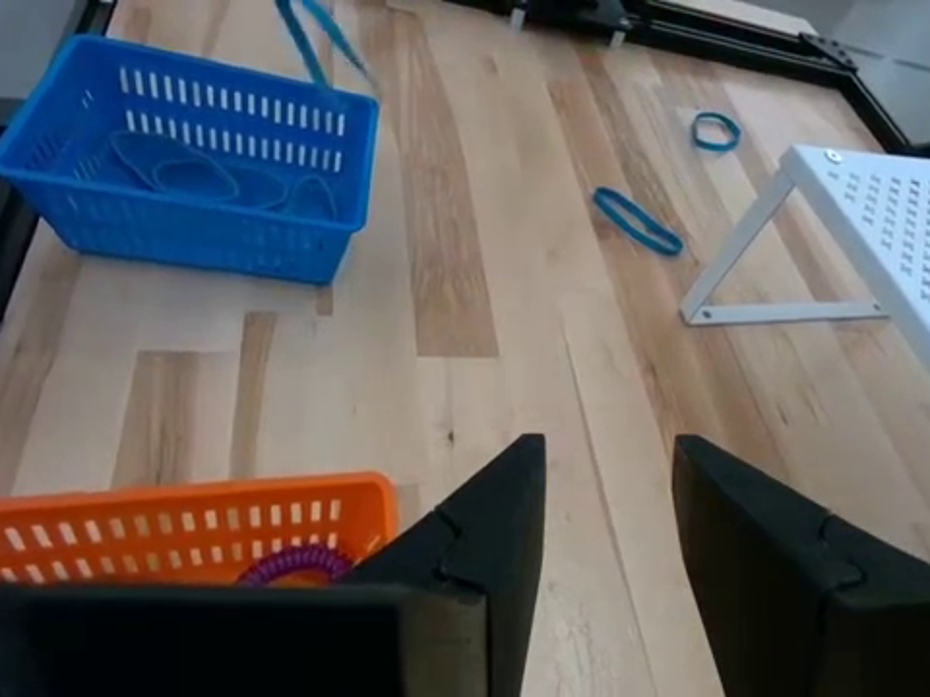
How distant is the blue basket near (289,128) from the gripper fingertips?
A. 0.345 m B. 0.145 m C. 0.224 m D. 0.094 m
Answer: A
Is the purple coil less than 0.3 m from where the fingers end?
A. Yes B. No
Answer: A
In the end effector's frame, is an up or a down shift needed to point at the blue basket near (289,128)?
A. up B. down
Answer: A
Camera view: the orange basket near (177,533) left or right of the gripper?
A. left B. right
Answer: A
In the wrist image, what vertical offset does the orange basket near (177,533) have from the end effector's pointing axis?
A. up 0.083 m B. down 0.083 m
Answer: B
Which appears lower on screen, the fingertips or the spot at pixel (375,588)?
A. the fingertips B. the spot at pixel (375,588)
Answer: B
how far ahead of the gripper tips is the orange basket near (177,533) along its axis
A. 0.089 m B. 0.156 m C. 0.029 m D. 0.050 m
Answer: A
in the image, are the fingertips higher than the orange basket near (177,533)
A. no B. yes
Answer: B
